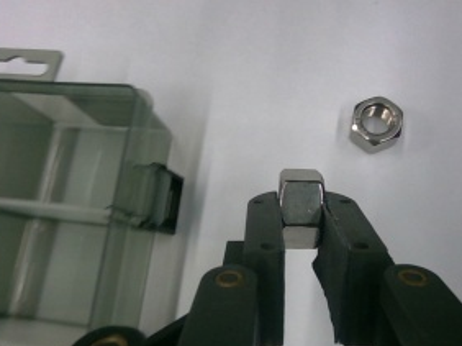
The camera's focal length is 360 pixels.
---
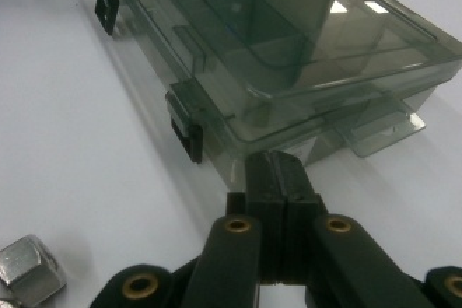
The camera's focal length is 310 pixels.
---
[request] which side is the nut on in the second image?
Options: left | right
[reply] left
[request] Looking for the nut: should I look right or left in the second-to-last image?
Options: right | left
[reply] right
